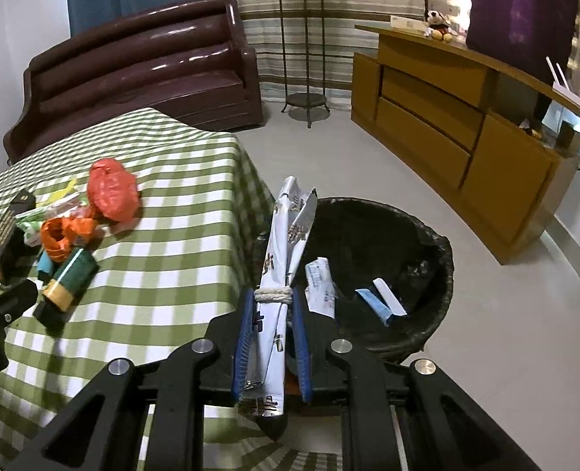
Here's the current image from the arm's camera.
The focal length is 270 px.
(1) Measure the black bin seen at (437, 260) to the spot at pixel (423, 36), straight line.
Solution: 142.7 cm
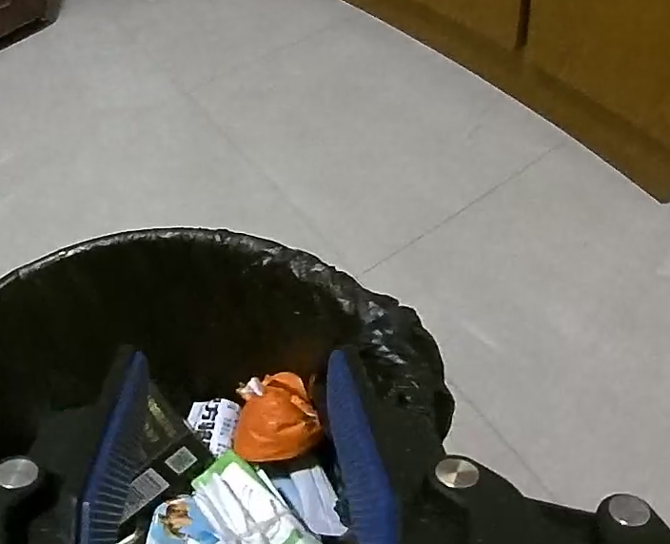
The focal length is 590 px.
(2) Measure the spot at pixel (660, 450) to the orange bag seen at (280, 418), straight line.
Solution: 62.1 cm
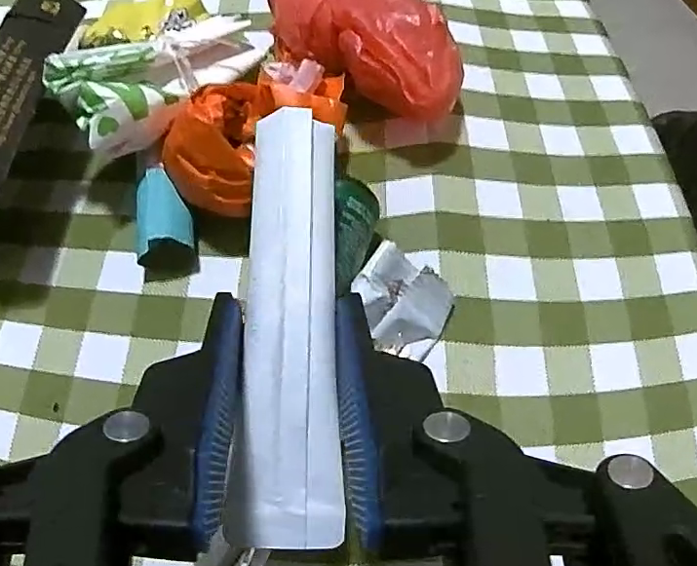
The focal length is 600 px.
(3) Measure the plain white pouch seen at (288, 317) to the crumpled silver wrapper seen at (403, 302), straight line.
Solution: 4.0 cm
